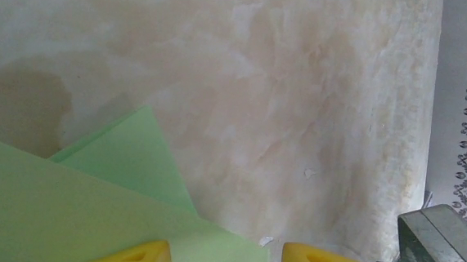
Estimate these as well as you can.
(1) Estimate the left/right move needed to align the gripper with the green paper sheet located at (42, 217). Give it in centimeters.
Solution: 4 to the left
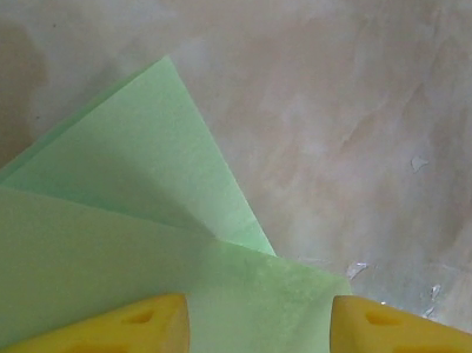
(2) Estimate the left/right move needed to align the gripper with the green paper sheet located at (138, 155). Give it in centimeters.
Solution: 2 to the left
